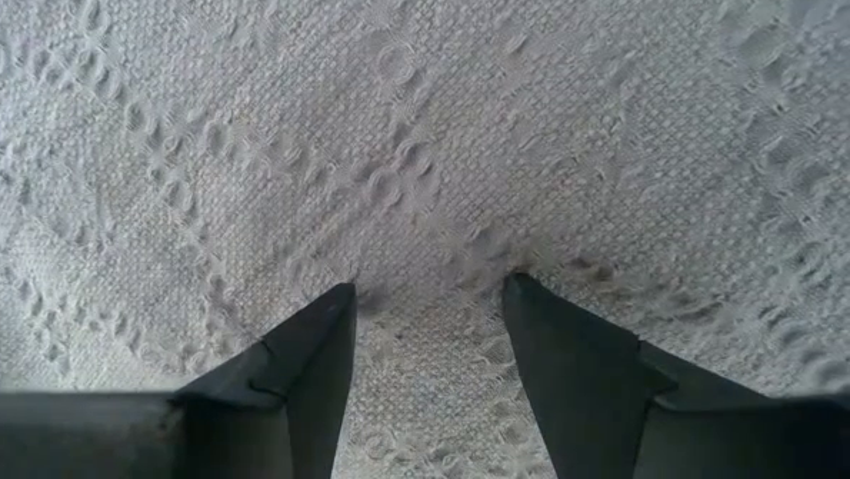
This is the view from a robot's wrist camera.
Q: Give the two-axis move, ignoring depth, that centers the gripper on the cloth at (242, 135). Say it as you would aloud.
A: Two inches left, then two inches up
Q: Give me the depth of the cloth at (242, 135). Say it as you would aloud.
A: Four inches
